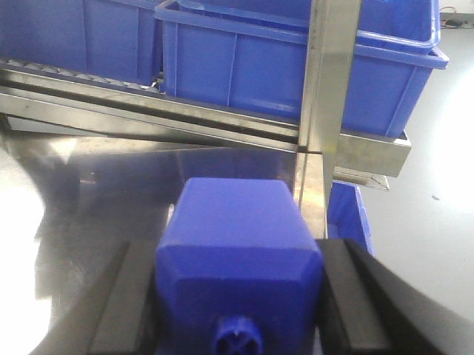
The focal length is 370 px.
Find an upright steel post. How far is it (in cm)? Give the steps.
Location: (326, 89)
Edges: (300, 113), (341, 119)
Span in the image = √((341 - 300)² + (119 - 113)²) = 41 px
True span ≈ 6.6 cm
Distance = focal length × true span / span in the image = 370 × 6.6 / 41 = 59.6 cm
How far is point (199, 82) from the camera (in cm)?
66.7
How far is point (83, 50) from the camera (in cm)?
70.9
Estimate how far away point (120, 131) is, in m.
0.66
